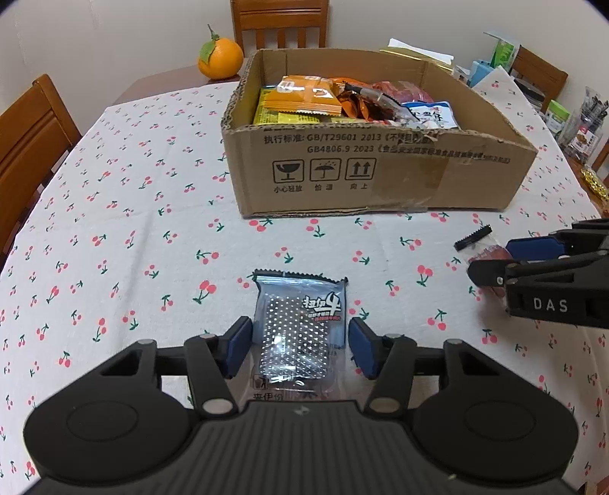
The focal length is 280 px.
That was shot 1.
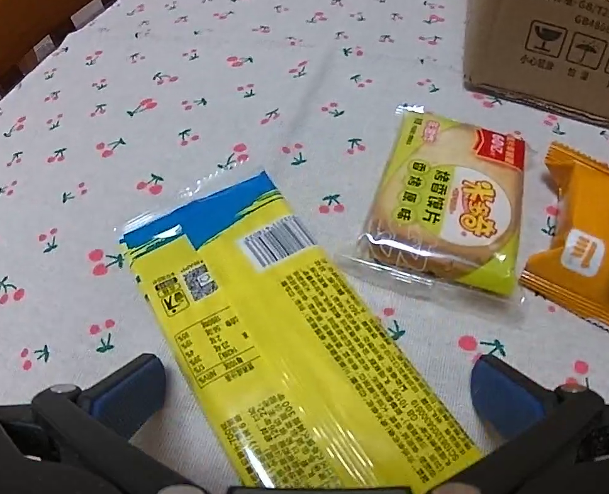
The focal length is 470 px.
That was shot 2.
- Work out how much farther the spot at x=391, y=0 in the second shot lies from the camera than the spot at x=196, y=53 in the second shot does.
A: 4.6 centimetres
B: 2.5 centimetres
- A: 4.6 centimetres
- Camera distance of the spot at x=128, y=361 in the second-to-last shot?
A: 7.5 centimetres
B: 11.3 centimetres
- A: 7.5 centimetres
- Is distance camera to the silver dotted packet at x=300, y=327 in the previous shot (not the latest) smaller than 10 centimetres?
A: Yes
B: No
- B: No
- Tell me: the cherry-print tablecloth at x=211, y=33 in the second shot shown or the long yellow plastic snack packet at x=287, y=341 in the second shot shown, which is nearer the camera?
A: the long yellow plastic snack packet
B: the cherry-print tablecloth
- A: the long yellow plastic snack packet
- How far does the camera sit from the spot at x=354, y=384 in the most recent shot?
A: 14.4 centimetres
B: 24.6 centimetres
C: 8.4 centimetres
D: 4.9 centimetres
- A: 14.4 centimetres
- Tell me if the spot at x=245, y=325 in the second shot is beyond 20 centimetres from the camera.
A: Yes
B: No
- B: No
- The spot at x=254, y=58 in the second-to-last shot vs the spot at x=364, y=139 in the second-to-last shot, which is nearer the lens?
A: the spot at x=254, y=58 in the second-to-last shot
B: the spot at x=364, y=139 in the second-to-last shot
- B: the spot at x=364, y=139 in the second-to-last shot
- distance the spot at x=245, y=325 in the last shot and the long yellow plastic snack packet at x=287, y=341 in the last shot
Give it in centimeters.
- 1.5 centimetres
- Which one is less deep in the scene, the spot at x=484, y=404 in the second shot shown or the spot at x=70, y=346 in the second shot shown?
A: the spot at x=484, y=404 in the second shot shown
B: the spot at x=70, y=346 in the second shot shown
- A: the spot at x=484, y=404 in the second shot shown
